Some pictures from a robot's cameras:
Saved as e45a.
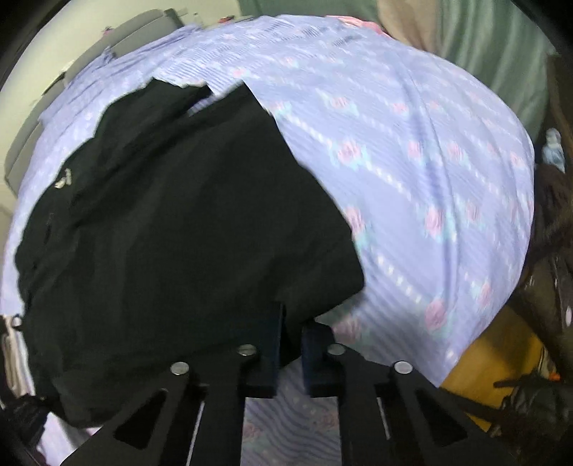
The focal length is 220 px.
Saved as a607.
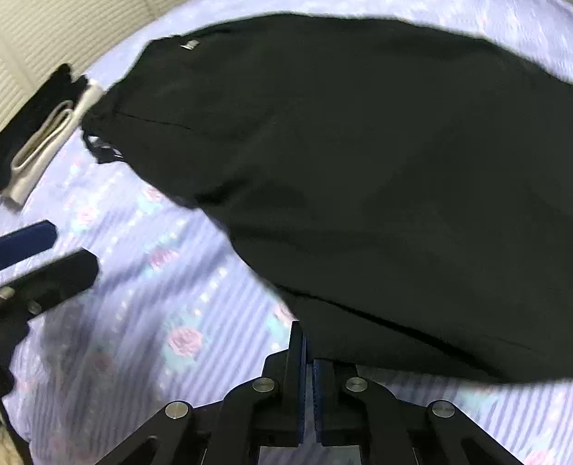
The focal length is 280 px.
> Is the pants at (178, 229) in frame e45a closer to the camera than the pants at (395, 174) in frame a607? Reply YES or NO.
NO.
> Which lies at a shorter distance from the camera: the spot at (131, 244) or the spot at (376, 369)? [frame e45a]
The spot at (376, 369).
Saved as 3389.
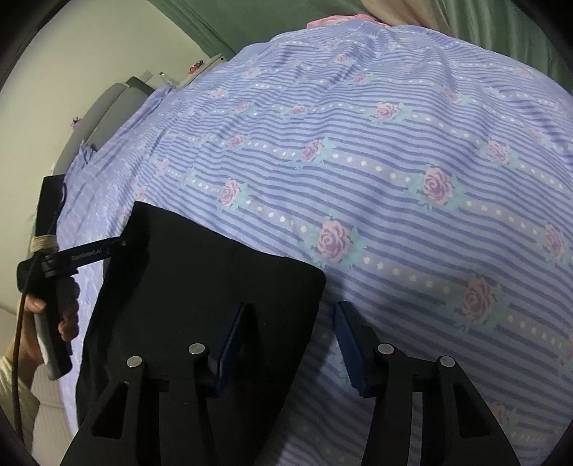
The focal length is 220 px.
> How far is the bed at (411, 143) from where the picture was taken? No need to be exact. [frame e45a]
15 centimetres.
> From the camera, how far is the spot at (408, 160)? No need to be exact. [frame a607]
13 centimetres.
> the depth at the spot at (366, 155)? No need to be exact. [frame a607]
13 centimetres.
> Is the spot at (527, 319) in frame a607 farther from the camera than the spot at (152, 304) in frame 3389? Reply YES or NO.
NO.
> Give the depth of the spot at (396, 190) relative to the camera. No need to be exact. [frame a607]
12 centimetres.
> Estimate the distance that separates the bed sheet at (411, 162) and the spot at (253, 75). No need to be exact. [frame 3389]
28 centimetres.
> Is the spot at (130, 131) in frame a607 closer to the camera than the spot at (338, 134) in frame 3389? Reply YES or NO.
NO.
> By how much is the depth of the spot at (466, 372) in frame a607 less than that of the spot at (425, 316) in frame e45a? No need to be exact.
3 centimetres.
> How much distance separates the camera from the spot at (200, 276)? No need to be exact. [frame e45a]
14 centimetres.
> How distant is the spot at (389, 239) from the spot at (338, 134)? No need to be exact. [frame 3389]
8 centimetres.
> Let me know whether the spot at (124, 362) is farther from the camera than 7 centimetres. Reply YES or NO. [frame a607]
YES.
